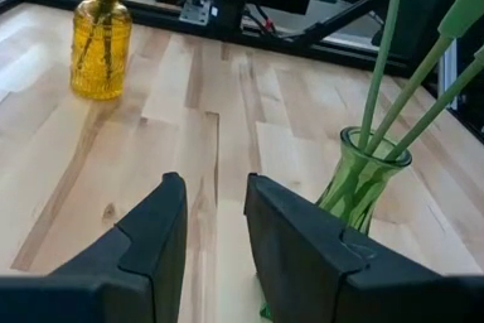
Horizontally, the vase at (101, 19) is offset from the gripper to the left.
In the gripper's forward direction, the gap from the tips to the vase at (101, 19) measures 0.347 m.
